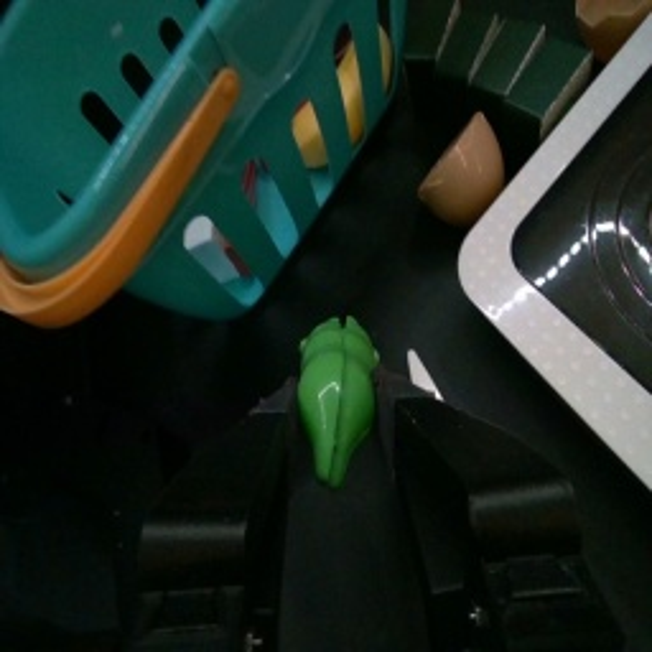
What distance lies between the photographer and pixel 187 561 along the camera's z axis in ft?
0.227

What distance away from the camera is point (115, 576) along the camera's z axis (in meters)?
0.208

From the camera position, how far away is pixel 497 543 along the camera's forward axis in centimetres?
7.1

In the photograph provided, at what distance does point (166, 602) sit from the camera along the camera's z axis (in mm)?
69

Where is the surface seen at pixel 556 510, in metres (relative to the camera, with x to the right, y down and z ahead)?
(0.042, 0.025, 0.072)

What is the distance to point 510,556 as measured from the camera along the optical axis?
7.2cm

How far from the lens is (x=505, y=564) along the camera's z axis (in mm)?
71

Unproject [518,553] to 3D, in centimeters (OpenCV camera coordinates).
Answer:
(3.5, 3.1, 7.2)

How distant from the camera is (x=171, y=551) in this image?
69mm

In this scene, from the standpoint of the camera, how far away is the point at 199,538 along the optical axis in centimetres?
7.0

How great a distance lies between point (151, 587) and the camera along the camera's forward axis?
0.069m
